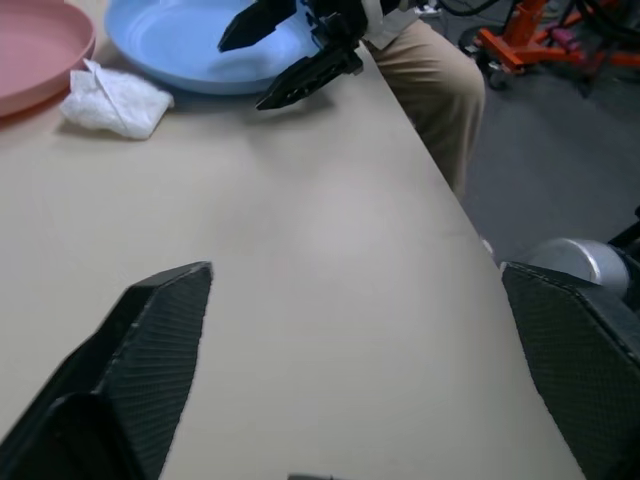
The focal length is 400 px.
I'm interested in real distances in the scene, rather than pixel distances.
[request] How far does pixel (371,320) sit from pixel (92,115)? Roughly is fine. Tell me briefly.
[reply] The distance of pixel (92,115) from pixel (371,320) is about 245 mm.
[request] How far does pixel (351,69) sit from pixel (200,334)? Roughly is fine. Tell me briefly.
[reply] The distance of pixel (200,334) from pixel (351,69) is about 273 mm.
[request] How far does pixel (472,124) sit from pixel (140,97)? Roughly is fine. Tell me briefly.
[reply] The distance of pixel (140,97) from pixel (472,124) is about 794 mm.
